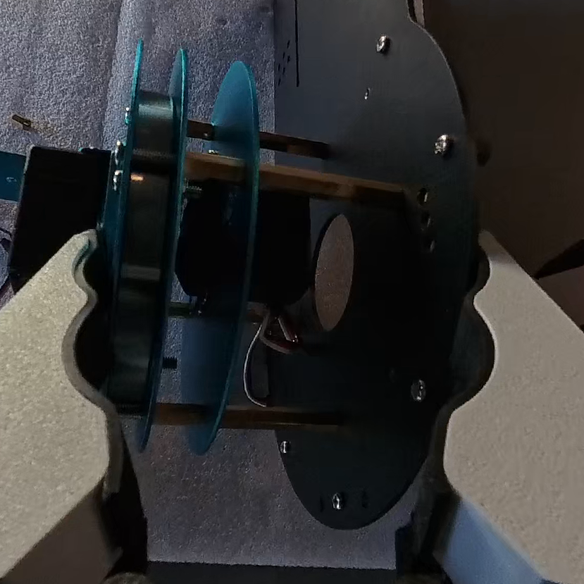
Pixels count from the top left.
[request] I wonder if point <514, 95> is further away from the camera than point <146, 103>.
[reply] Yep.
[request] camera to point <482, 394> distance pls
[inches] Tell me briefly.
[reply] Its depth is about 3.3 inches.
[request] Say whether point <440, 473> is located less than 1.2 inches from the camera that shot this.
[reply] Nope.
